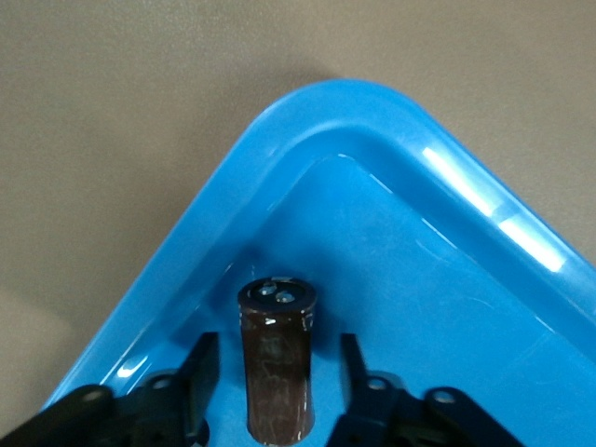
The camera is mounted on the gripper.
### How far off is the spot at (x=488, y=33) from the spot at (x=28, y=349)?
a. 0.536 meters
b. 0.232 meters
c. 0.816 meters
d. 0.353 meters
b. 0.232 meters

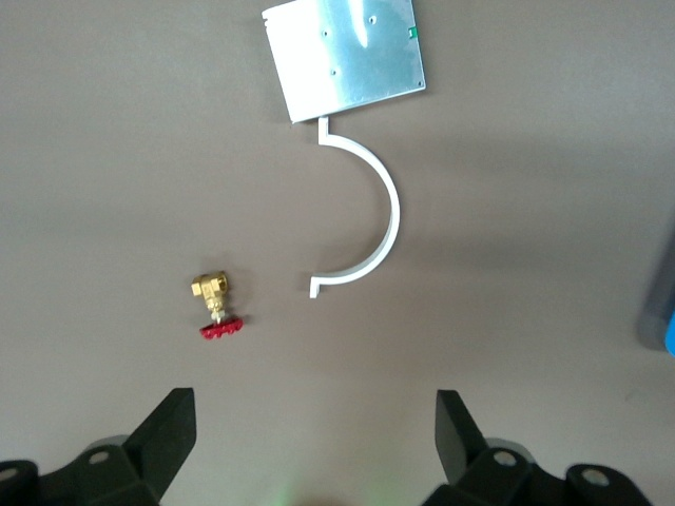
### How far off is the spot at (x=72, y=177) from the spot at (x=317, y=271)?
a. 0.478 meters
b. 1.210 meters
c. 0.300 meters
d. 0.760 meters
c. 0.300 meters

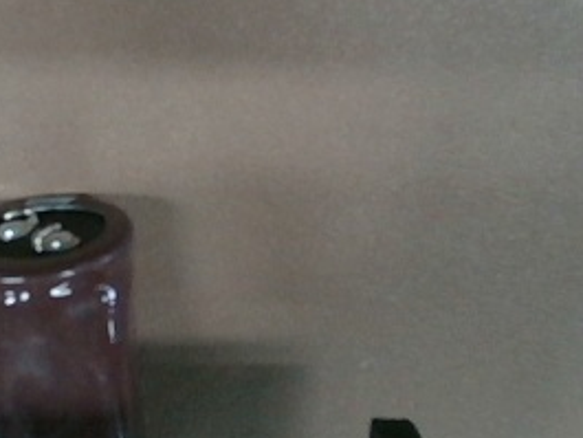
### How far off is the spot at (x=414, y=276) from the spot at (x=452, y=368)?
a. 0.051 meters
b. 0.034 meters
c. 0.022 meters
c. 0.022 meters

